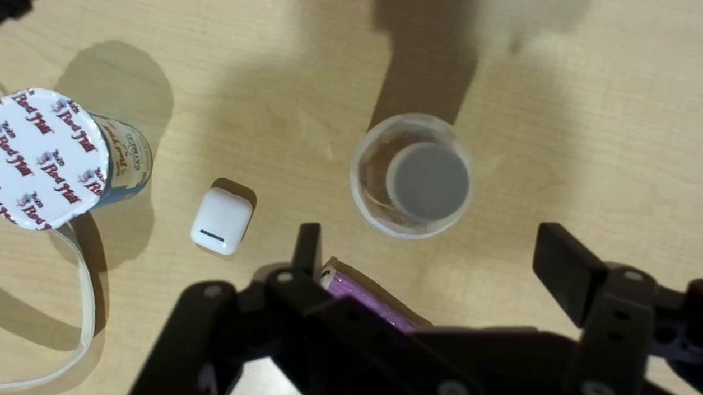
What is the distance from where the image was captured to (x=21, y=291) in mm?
387

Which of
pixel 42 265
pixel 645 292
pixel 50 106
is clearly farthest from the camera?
pixel 42 265

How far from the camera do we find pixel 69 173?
0.288m

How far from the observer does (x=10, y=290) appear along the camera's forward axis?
0.387 meters

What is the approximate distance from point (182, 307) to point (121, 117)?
32.9 cm

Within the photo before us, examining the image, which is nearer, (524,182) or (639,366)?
(639,366)

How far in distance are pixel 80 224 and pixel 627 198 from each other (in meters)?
0.491

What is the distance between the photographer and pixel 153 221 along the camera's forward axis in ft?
1.238

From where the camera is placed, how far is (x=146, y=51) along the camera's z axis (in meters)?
0.364

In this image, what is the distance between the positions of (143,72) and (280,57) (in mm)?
123

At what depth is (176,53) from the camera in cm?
36.3

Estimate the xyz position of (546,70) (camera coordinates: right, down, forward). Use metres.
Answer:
(0.167, -0.109, 0.352)

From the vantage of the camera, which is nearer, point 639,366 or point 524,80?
point 639,366

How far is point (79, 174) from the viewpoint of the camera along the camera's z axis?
288mm

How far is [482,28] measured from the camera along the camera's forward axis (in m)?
0.351

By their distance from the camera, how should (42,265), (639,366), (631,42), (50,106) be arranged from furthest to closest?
1. (42,265)
2. (631,42)
3. (50,106)
4. (639,366)

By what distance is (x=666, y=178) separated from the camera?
355 mm

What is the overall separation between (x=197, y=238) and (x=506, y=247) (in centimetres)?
27.2

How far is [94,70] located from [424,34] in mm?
292

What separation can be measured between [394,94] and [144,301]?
29.7 cm

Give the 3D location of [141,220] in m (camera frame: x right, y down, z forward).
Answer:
(-0.192, 0.021, 0.378)

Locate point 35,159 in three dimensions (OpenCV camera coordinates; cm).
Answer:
(-22.0, -2.7, 28.8)
